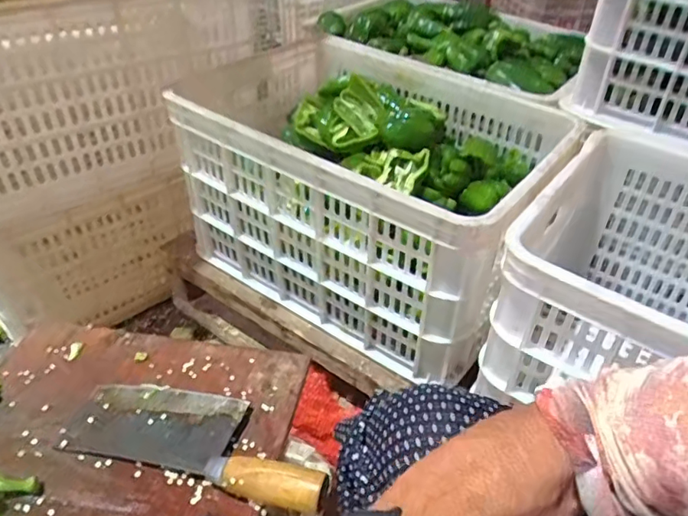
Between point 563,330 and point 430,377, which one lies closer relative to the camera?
point 563,330

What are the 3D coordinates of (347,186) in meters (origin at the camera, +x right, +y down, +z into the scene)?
(0.005, -0.083, 0.628)

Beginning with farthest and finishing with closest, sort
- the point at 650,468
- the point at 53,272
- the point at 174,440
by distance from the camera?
the point at 53,272, the point at 174,440, the point at 650,468

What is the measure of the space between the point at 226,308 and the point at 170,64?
15.84 inches

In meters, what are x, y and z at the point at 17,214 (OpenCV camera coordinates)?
(-0.478, -0.064, 0.838)

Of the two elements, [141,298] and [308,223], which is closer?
[308,223]

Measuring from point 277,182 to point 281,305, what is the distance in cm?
22.8

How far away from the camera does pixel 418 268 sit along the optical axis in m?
0.644

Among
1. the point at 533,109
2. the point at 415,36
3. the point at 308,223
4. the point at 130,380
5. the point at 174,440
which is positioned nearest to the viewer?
the point at 174,440

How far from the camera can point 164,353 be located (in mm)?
579

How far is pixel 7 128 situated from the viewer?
770 mm

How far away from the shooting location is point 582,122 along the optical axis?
752 mm

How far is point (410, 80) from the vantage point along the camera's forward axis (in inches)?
37.27

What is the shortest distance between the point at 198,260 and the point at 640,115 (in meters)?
0.736

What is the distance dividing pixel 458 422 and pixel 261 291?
58.5cm

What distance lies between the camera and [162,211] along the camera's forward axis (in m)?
1.004

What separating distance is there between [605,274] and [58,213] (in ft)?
2.837

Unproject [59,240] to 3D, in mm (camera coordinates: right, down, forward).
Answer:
(-452, -29, 906)

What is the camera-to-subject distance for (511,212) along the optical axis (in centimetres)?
57.2

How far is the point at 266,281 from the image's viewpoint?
877 millimetres

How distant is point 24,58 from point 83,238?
301mm

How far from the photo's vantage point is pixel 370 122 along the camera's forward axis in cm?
89.4

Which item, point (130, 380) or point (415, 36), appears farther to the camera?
point (415, 36)
